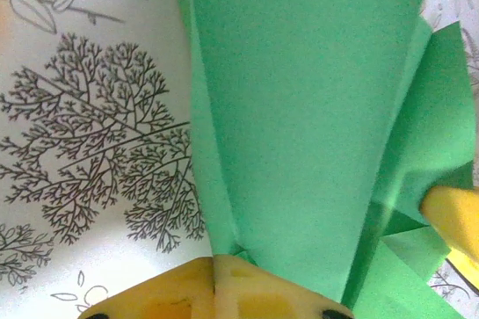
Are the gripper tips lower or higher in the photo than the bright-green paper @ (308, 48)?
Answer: The gripper tips are lower in the photo.
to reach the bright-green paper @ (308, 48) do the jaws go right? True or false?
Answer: true
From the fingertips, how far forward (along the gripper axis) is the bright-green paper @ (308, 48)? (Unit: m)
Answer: It's 0.063 m.
